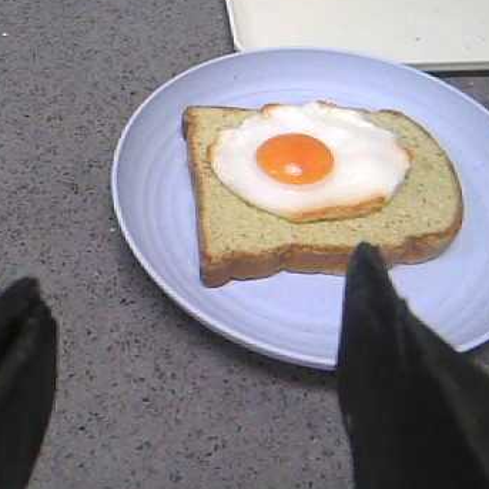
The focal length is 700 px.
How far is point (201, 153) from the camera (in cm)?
38.0
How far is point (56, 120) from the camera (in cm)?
43.2
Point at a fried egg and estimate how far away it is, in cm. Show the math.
Pixel: (307, 163)
Opposite edges: (213, 168), (410, 154)
Apparent size = sqrt((410 - 213)^2 + (168 - 154)^2) = 197 px
True size ≈ 10.5 cm
Distance = focal length * true size / apparent size = 700 * 10.5 / 197 = 37.3 cm
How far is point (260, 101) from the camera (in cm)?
43.4
